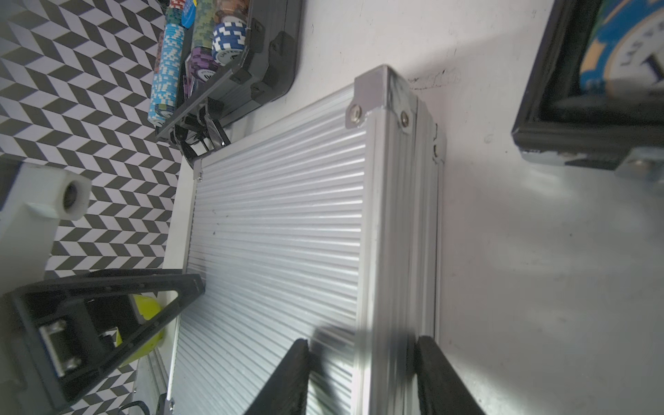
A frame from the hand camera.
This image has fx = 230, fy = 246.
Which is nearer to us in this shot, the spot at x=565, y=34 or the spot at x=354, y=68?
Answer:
spot at x=565, y=34
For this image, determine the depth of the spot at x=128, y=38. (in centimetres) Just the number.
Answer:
46.3
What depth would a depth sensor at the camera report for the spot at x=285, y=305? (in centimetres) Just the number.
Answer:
10.9
